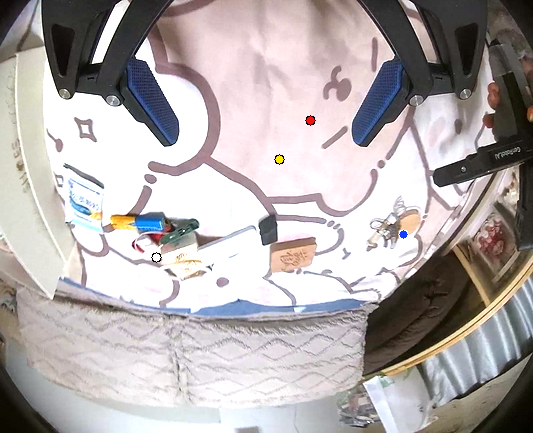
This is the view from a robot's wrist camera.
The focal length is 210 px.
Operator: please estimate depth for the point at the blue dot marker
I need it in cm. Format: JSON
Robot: {"answer_cm": 33.0}
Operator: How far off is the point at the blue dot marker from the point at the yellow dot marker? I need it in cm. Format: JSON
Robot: {"answer_cm": 29.7}
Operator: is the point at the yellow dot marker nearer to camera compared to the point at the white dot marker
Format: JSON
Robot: {"answer": true}
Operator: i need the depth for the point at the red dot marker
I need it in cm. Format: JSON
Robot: {"answer_cm": 18.9}
